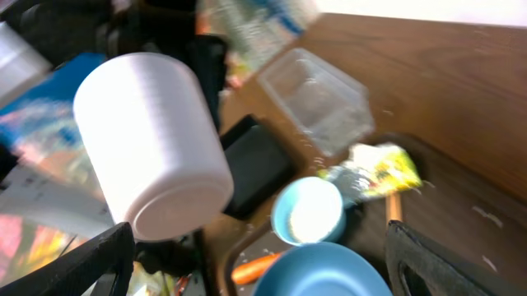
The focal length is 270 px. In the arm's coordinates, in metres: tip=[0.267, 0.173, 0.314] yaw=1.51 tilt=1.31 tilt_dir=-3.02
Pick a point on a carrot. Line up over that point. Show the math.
Carrot: at (248, 271)
Spot straight below the gripper: below the image
Gap right in the image: about -0.224 m
Gap up in the image: about 0.141 m
Image right, in the arm's axes = (cos(yaw), sin(yaw)) = (cos(1.51), sin(1.51)) = (0.061, 0.998)
Image up, in the arm's axes = (-sin(yaw), cos(yaw)) = (-0.998, 0.061)
Move = gap right * image right + gap up * image up = -0.224 * (0.061, 0.998) + 0.141 * (-0.998, 0.061) = (-0.154, -0.215) m
New position = tip + move = (0.267, 0.173) + (-0.154, -0.215) = (0.113, -0.042) m
Distance to move = sqrt((-0.154)^2 + (-0.215)^2) = 0.264 m
Lined up before the move (within 0.02 m)? 0.264 >= 0.02, so no
